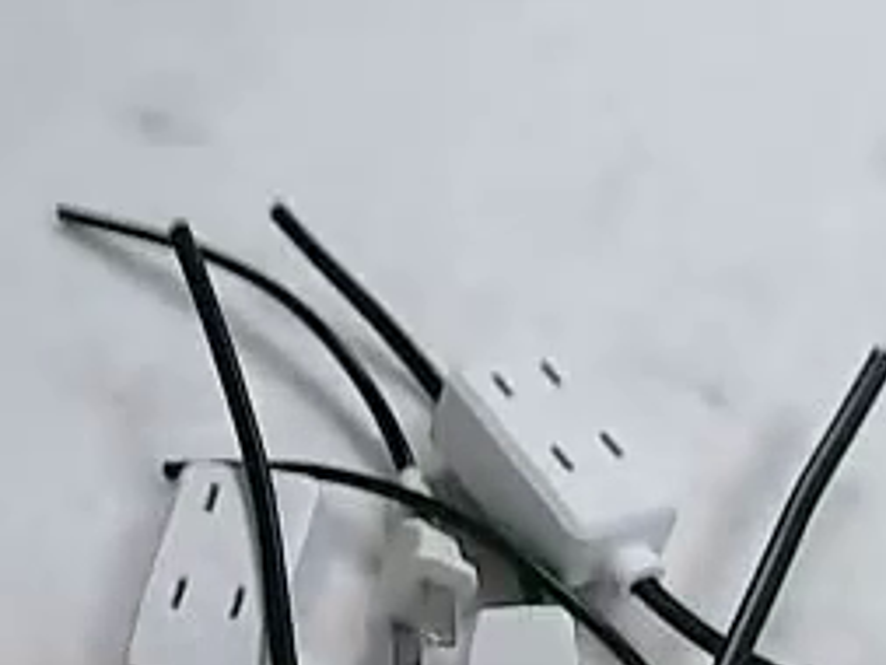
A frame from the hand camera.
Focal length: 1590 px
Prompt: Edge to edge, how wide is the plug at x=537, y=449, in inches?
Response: 1.2in

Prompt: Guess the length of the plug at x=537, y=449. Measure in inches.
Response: 1.9in

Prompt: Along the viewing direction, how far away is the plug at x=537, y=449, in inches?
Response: 11.2in

